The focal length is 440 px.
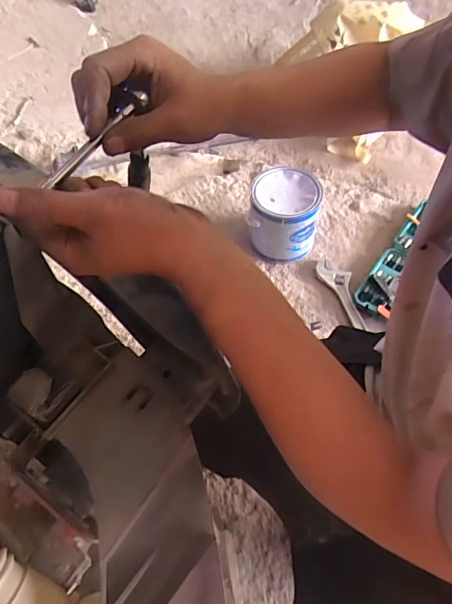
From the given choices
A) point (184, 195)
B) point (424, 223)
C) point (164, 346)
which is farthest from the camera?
point (184, 195)

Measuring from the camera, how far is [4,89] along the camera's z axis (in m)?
1.37

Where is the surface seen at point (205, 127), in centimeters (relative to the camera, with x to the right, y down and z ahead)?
(-1.6, -14.1, 35.5)

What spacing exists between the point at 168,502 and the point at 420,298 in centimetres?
28.0

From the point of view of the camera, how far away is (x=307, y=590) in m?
0.51

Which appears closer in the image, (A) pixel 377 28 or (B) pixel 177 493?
(B) pixel 177 493

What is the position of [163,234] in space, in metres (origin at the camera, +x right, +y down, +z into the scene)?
(-0.039, -0.042, 0.272)

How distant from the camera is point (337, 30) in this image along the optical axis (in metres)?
1.20

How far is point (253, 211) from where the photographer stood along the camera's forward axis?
94.4cm

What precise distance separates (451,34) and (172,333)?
0.34 meters

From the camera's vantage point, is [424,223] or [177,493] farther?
[424,223]

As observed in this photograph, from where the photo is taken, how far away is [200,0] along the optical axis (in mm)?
1656

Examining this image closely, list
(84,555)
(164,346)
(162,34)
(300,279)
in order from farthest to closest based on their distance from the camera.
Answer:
(162,34)
(300,279)
(164,346)
(84,555)

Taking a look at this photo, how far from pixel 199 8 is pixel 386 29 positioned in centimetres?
80.4

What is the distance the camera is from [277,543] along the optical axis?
2.456 ft

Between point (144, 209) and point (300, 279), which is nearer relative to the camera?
point (144, 209)

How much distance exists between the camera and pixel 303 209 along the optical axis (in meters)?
0.94

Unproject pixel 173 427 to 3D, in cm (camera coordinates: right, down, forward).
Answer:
(-3.7, 8.8, 30.6)

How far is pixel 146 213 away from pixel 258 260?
80.7 cm

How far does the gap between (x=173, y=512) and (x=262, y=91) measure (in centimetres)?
33.9

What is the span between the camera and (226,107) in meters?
0.36

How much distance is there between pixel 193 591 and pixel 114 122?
1.028 ft

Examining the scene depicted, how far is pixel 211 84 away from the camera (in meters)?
0.34
